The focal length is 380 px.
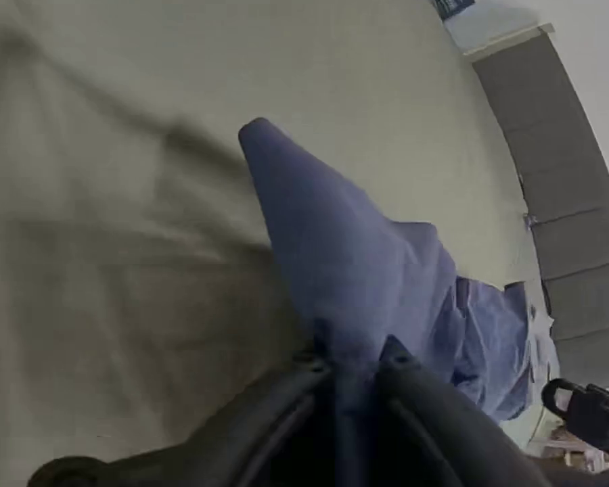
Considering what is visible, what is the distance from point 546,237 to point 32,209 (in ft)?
3.561

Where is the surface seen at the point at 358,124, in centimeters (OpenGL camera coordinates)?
(4.1, 9.1, -28.1)

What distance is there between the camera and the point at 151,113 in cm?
13.2

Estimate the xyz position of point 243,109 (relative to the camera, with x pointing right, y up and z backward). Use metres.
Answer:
(-0.031, 0.063, -0.176)

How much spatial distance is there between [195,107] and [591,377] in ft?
3.502

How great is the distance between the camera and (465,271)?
0.421 m

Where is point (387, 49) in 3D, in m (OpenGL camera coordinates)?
(0.091, 0.219, -0.389)

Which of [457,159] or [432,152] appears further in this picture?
[457,159]

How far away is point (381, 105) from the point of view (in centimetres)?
33.3

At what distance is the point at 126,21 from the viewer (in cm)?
12.5

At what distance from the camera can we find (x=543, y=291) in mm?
882

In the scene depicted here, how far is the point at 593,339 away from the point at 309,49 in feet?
3.249

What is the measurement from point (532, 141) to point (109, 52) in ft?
3.750

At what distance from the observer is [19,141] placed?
0.299 ft

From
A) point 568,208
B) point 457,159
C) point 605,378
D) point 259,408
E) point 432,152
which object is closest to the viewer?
point 259,408

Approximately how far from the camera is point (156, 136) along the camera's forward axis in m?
0.133

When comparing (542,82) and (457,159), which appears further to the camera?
(542,82)

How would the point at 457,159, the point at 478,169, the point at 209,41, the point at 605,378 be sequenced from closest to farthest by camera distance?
the point at 209,41, the point at 457,159, the point at 478,169, the point at 605,378

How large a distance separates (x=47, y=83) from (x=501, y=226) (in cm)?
72.8

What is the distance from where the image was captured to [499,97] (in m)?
1.042

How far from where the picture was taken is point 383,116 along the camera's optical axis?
1.069 ft

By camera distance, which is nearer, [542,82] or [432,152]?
[432,152]

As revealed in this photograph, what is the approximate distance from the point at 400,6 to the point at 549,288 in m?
0.796
